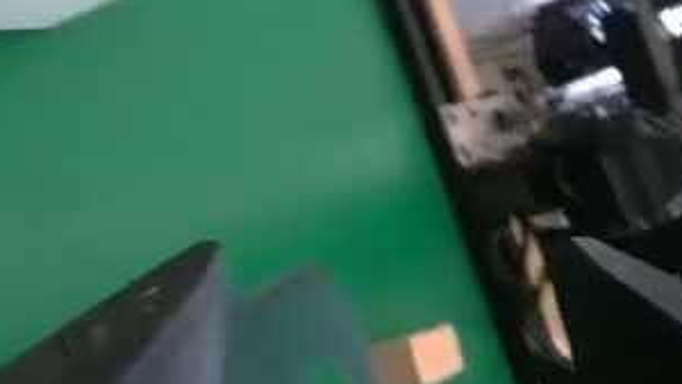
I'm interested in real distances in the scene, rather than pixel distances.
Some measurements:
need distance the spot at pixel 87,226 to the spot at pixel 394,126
approx. 0.307m
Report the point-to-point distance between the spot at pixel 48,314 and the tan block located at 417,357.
approx. 0.220m
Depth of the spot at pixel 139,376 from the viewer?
approx. 0.071m
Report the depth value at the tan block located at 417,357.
approx. 0.421m
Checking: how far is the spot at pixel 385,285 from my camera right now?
approx. 0.477m
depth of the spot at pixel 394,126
approx. 0.559m
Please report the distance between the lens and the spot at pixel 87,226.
approx. 0.294m
